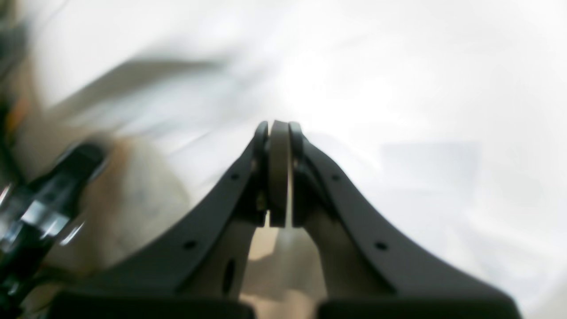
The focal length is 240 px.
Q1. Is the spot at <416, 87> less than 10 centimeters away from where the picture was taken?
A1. no

